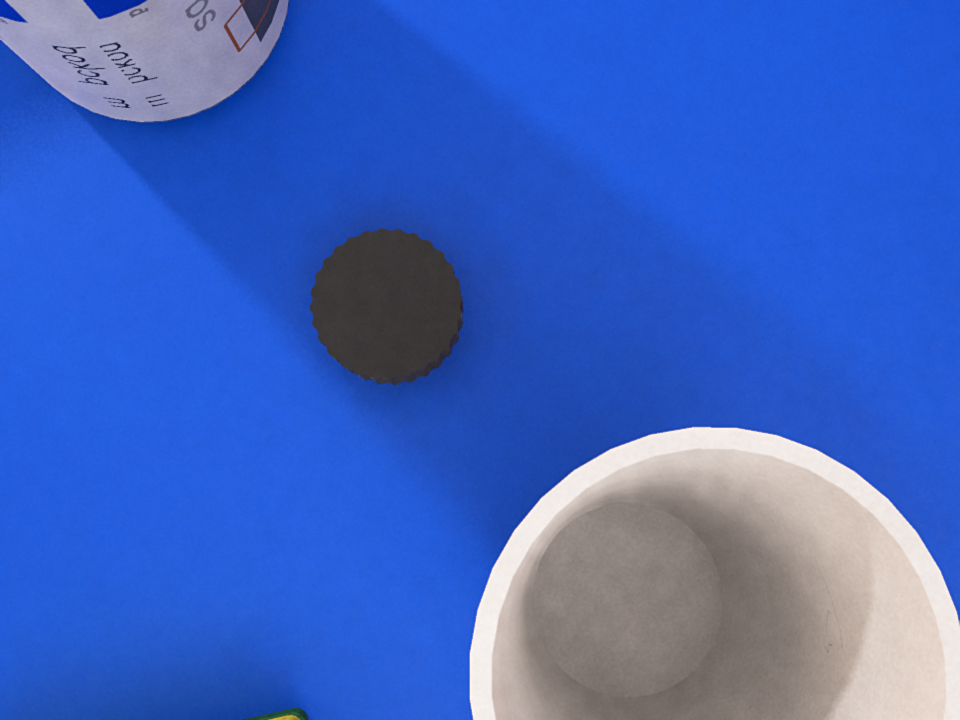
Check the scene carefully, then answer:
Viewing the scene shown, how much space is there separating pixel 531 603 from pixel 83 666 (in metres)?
0.102

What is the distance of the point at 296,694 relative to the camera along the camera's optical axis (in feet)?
0.758

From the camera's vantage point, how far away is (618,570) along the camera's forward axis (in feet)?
0.755

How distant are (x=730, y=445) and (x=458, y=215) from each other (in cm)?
11.5

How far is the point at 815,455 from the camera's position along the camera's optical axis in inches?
5.74

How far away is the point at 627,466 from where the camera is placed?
0.147 meters

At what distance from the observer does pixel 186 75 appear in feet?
0.726

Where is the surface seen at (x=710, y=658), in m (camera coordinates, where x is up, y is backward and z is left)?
(-0.066, -0.225, -0.051)

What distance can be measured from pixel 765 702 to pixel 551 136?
0.440 feet

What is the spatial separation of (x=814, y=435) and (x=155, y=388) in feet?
0.503

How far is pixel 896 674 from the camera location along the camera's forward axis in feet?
0.510

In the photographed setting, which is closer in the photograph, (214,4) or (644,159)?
(214,4)

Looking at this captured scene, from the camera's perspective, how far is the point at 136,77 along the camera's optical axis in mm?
215

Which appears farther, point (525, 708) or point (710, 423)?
point (710, 423)

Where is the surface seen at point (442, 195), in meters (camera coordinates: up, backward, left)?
(0.039, -0.244, 0.009)

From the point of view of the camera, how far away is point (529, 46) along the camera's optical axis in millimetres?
248

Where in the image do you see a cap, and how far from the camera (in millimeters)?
[387, 306], 225 millimeters
